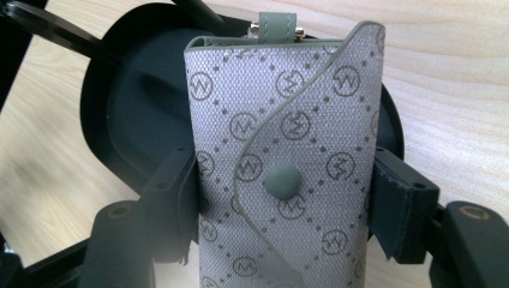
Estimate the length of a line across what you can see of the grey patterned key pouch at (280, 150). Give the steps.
Physical size ≈ 5.4 cm
Opposite edges: (196, 150), (373, 150)
Size in pixels = 373 - 196 = 177 px
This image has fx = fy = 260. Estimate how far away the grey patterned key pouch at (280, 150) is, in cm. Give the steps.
Depth = focal length · physical size / size in pixels = 260 · 5.4 / 177 = 7.9 cm
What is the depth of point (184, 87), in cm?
23.5
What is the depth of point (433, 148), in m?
0.147
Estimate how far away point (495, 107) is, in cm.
13.7
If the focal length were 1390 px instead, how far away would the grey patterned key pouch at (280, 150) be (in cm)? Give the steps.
Depth = focal length · physical size / size in pixels = 1390 · 5.4 / 177 = 42.4 cm
